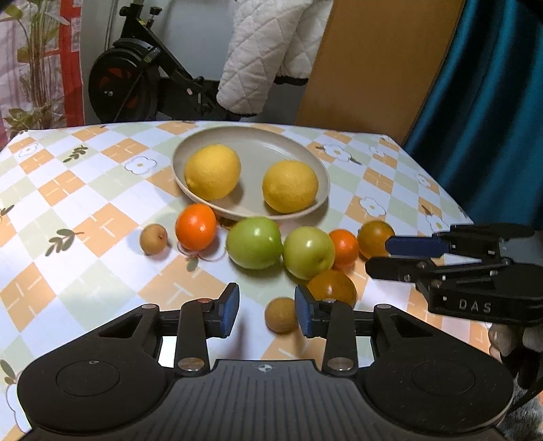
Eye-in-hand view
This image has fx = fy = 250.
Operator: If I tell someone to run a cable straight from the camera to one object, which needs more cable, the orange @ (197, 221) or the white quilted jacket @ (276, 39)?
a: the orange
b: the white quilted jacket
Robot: b
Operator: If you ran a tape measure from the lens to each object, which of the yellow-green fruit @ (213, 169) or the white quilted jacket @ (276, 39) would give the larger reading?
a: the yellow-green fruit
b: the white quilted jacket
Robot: b
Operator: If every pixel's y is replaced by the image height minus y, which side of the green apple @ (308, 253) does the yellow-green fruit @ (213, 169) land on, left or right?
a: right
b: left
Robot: b
